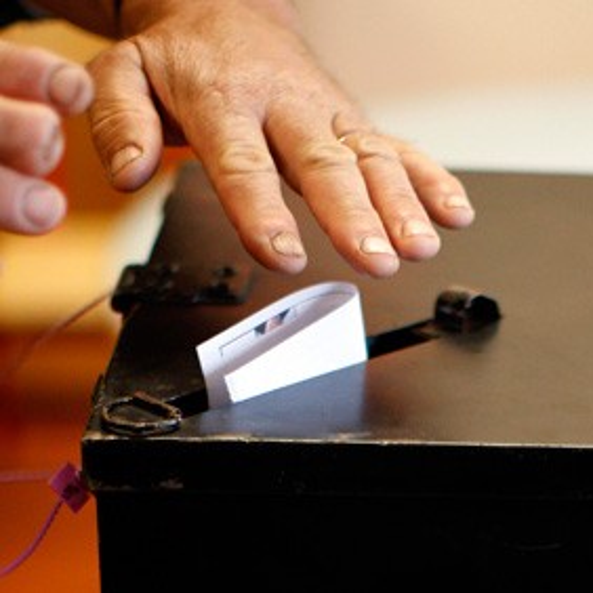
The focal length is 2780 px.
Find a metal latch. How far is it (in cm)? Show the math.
Location: (181, 284)
Edge pixels: (116, 289), (251, 280)
Apparent span = √((251 − 116)² + (289 − 280)²) = 135 px
True span ≈ 6.0 cm
Depth = focal length × true span / apparent span = 2780 × 6.0 / 135 = 123.6 cm
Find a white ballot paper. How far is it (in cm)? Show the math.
Location: (284, 343)
Edge pixels: (205, 379), (360, 310)
Apparent span = √((360 − 205)² + (379 − 310)²) = 170 px
True span ≈ 7.1 cm
Depth = focal length × true span / apparent span = 2780 × 7.1 / 170 = 116.1 cm
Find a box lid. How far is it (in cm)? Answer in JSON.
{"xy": [587, 354], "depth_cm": 119.4}
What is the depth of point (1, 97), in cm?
103.9
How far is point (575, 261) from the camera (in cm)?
130.7
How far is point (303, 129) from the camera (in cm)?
122.4
